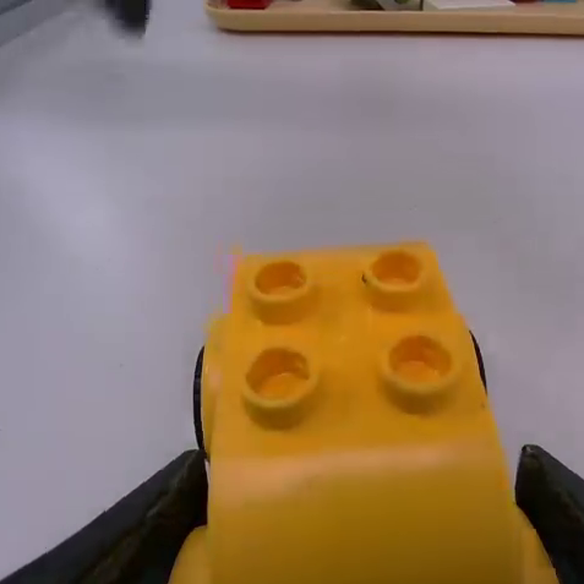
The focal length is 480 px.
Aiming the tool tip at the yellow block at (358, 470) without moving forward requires 0.001 m left and 0.023 m up.
